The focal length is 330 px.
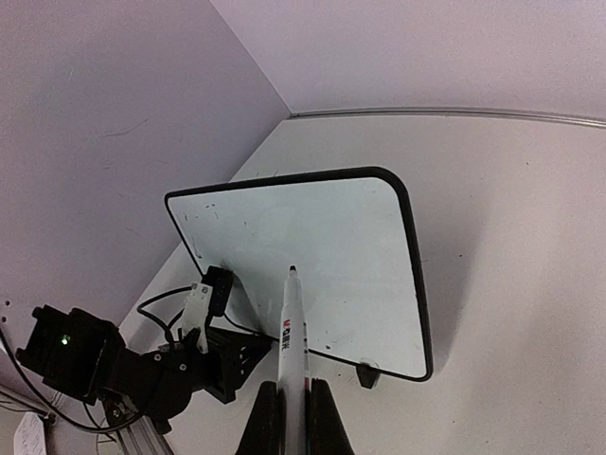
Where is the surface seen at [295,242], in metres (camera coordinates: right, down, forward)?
(0.000, 0.012, 0.275)

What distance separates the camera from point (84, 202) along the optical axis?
604 mm

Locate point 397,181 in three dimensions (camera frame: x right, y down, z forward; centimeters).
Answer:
(6.1, -2.8, 19.1)

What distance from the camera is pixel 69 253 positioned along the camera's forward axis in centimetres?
59.7

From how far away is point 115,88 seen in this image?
59.3 centimetres

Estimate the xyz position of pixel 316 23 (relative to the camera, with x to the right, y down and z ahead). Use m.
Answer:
(0.042, -0.416, 0.574)

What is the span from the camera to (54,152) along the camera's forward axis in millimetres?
537

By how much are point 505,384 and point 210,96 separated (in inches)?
31.76

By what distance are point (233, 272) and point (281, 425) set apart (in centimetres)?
30.4

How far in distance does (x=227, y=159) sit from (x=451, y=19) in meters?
0.610

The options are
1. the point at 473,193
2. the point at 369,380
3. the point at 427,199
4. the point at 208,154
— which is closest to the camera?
the point at 369,380

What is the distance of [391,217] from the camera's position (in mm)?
203

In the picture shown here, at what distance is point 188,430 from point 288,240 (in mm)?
341

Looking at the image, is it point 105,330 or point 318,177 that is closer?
point 318,177

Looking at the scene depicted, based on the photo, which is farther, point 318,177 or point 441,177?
point 441,177

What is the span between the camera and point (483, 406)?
0.788 feet

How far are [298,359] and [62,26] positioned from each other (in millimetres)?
775

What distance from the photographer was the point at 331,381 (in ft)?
1.130

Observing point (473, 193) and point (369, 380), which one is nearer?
point (369, 380)

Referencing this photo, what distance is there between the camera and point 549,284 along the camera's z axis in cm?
26.8

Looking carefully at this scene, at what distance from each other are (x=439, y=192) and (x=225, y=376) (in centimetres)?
36.2

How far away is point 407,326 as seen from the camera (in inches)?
9.66

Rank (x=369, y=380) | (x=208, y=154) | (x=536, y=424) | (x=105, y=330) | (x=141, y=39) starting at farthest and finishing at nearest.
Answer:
(x=208, y=154) → (x=141, y=39) → (x=369, y=380) → (x=105, y=330) → (x=536, y=424)
